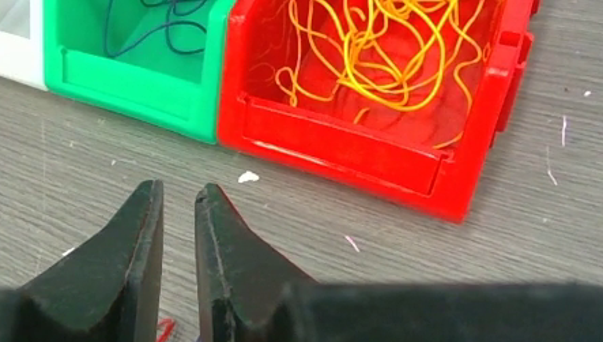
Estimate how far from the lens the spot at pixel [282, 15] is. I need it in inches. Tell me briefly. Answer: 11.8in.
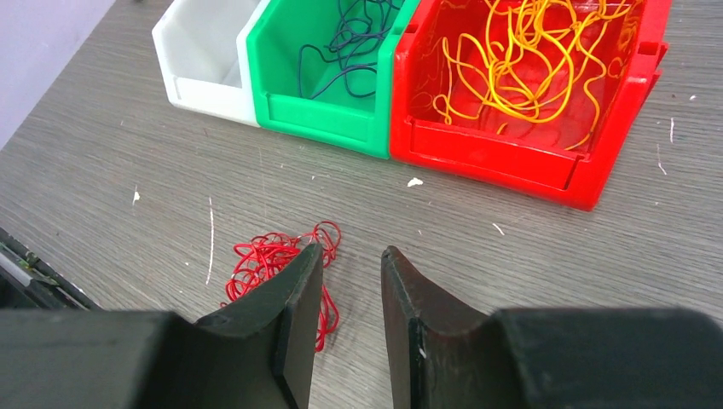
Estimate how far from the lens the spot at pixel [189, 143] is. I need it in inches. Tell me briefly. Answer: 14.5in.
